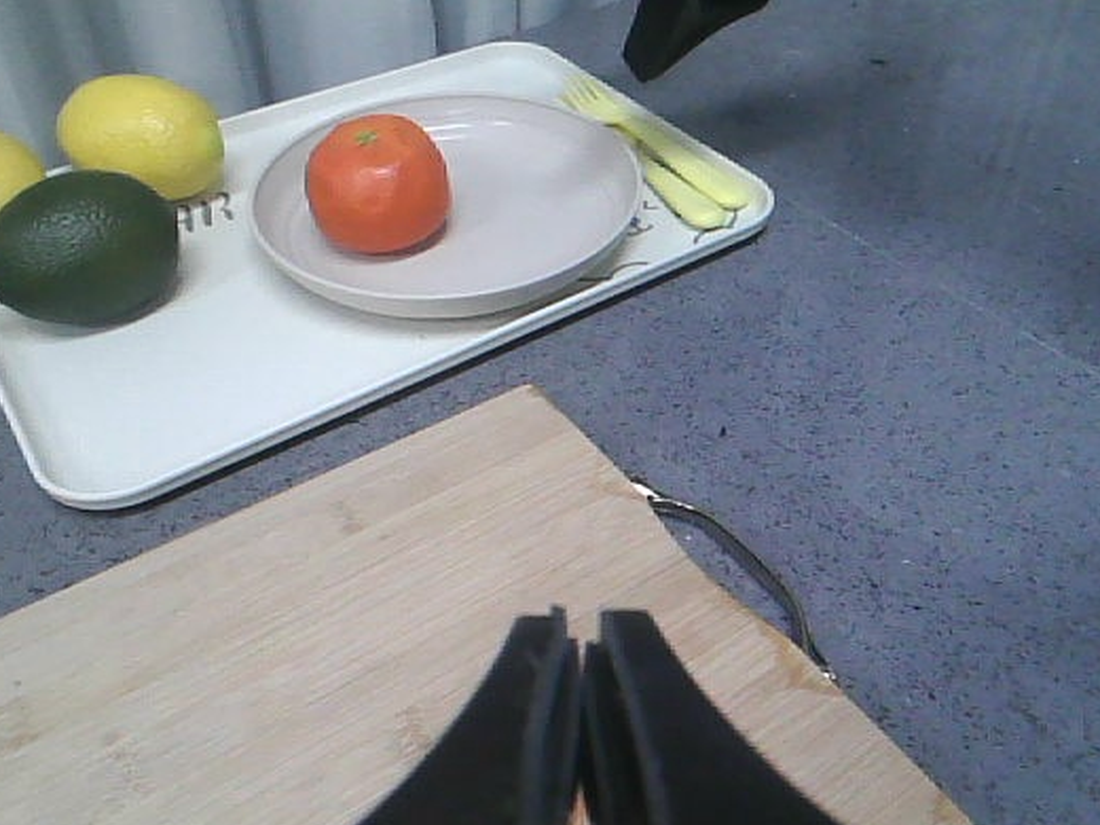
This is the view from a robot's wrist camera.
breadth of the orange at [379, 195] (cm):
6.7
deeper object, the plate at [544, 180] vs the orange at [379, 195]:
plate
